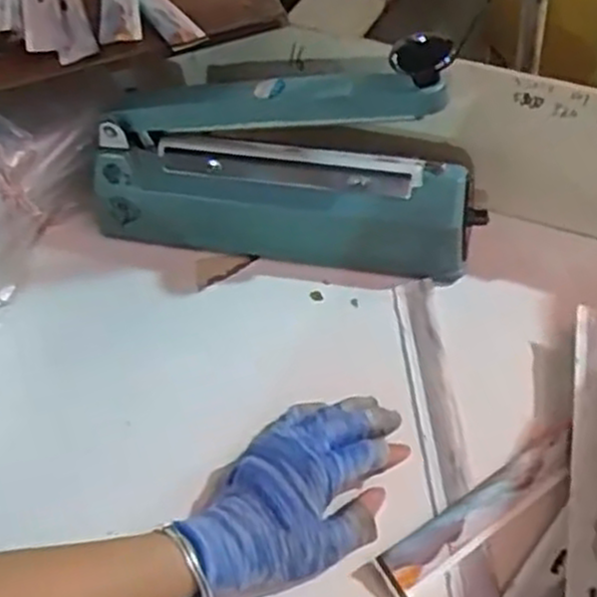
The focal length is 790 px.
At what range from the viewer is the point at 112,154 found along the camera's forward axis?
25.17 inches

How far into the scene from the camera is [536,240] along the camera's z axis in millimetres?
651

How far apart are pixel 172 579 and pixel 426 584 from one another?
149mm

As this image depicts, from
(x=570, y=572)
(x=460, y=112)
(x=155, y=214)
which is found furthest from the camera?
(x=155, y=214)

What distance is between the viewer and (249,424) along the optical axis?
1.998ft

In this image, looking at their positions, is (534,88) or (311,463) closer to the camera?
(311,463)

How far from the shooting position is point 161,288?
664 millimetres

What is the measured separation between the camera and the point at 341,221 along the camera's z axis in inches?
24.02

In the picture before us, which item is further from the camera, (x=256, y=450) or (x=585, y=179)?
(x=585, y=179)

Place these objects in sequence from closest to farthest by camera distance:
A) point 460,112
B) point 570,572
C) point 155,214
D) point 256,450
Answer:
point 570,572
point 256,450
point 460,112
point 155,214

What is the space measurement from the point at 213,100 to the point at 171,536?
305 mm

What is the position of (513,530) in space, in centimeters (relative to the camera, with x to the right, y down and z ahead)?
(13.4, 14.3, 49.5)

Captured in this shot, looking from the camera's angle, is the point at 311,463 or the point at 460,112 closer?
the point at 311,463

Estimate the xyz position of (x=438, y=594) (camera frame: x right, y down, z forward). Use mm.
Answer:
(84, 176, 483)

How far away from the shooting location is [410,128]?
621mm

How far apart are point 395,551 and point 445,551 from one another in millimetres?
30

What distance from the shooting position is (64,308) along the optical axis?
671 mm

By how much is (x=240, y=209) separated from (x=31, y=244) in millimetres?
194

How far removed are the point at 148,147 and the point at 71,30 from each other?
107mm

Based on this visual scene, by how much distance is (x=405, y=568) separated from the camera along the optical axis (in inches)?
19.33

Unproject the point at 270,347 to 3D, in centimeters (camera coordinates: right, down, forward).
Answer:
(-2.1, 3.7, 62.8)

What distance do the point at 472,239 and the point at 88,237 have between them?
33.4cm

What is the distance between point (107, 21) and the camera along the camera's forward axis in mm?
597
